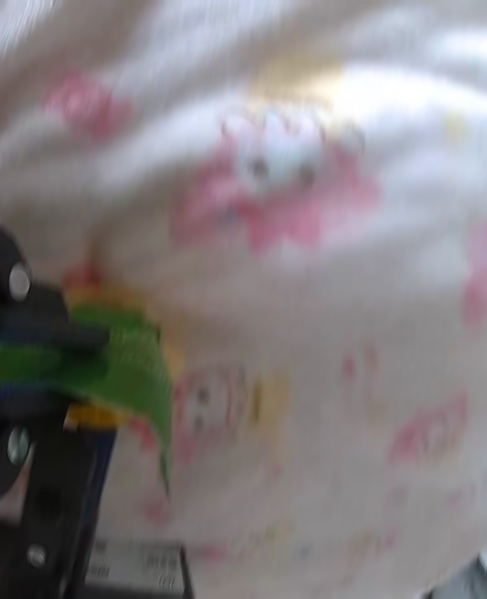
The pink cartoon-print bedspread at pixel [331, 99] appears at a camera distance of 5.7 in.
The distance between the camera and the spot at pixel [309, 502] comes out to 12.5 in.
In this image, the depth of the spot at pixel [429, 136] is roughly 6.4 in.
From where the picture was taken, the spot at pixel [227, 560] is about 13.5 in away.
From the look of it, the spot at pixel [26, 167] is 5.0 in from the camera.
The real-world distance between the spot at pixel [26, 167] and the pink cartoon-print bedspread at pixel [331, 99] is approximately 4.7 in.
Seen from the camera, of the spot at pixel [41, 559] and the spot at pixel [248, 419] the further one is the spot at pixel [248, 419].
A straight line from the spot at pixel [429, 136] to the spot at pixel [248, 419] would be 7.5 in long.
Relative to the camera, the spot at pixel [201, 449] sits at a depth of 9.6 in.
